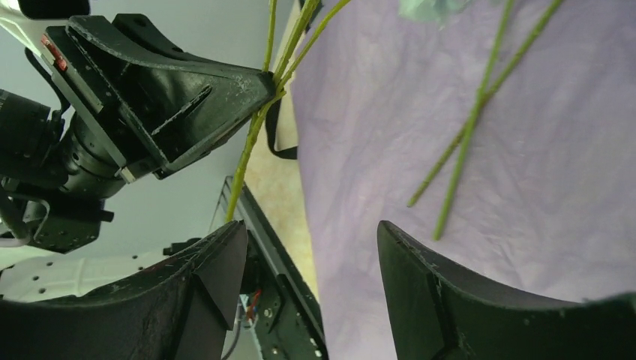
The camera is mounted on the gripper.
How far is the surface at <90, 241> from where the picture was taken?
29.7 centimetres

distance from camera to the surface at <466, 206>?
26.7 centimetres

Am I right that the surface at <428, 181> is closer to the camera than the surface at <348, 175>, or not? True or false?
true

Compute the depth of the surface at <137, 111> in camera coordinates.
19.0 centimetres

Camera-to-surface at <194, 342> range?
8.6 centimetres

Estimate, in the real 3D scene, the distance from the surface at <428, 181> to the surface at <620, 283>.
15.1 centimetres

